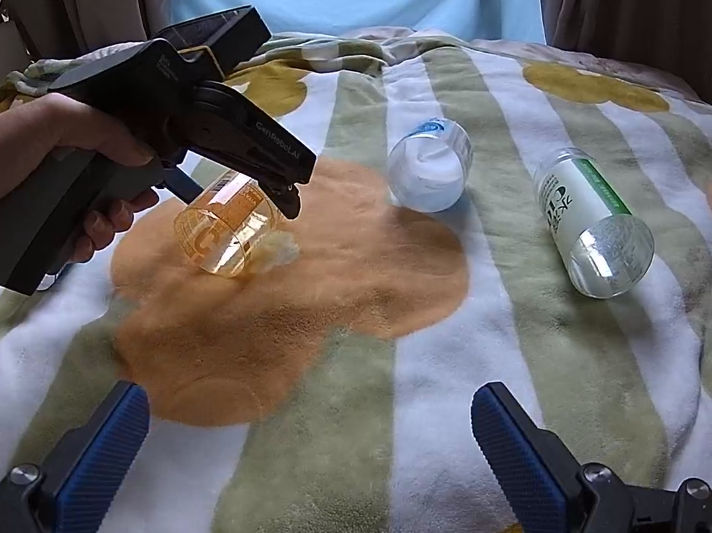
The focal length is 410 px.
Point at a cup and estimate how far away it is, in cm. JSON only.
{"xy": [227, 230], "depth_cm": 27.9}
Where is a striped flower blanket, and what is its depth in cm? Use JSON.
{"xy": [307, 485], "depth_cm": 15.7}
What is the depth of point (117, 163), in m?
0.18
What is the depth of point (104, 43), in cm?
91.1
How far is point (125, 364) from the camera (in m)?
0.23
